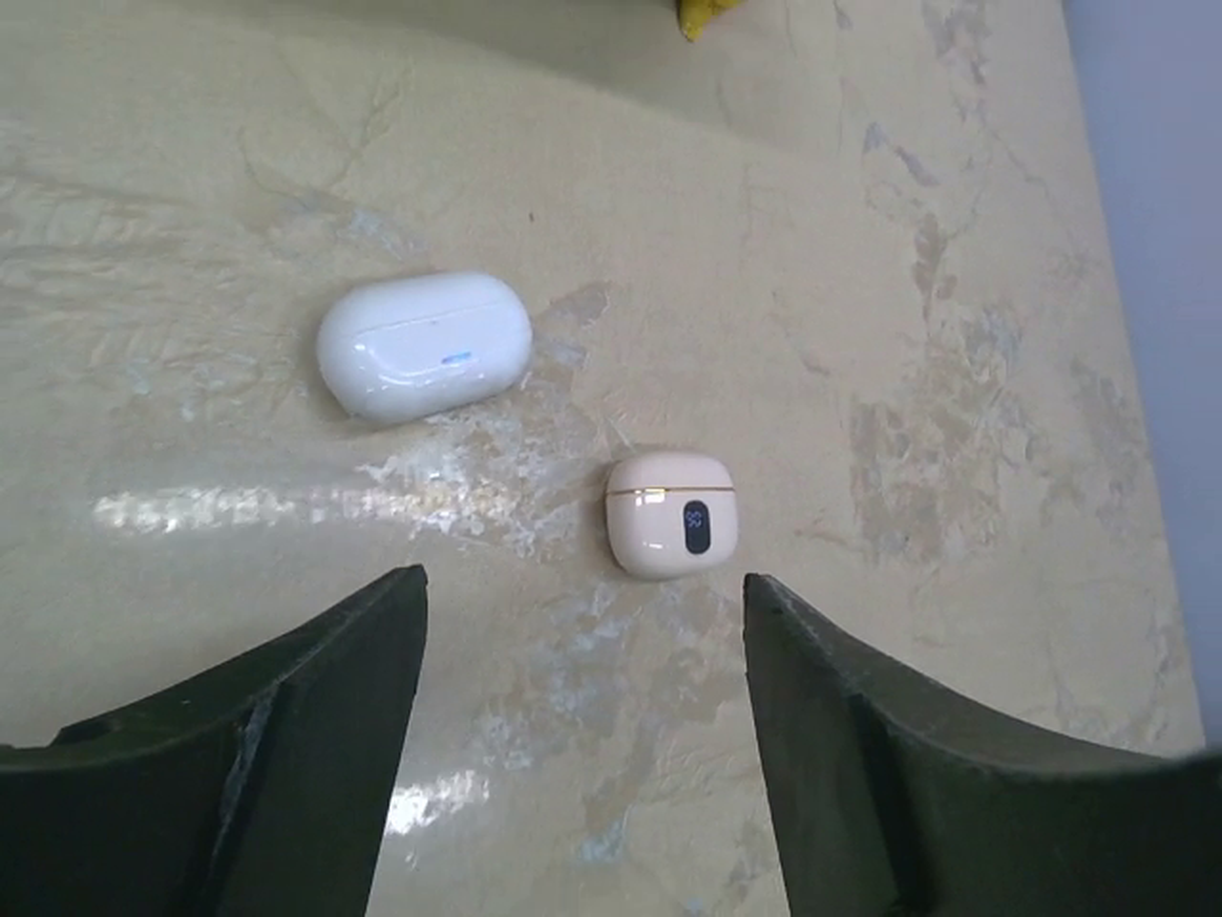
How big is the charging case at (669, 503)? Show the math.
Real span ≈ 4.3 cm
Opposite edges: (664, 451), (678, 575)
Apparent span = √((678 - 664)² + (575 - 451)²) = 125 px
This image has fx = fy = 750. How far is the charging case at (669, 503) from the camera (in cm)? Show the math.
Depth = focal length · real span / apparent span = 750 · 4.3 / 125 = 25.8 cm
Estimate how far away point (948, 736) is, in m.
0.071
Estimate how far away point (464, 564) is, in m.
0.233
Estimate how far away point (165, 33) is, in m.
0.205
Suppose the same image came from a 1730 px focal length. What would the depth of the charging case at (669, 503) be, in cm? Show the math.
Depth = focal length · real span / apparent span = 1730 · 4.3 / 125 = 59.5 cm
